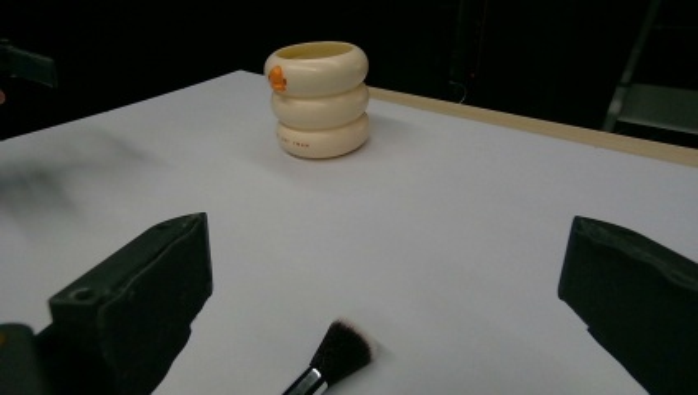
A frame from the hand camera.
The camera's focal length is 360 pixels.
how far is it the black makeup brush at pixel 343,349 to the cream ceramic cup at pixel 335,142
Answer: Around 8.7 in, point to point.
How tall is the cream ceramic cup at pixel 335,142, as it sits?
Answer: It stands 1.1 in high.
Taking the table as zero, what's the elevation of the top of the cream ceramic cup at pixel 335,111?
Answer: Its top is 2.4 in up.
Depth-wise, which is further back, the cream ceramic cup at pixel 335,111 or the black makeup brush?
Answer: The cream ceramic cup.
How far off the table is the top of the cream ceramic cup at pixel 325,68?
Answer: Its top is 3.9 in up.
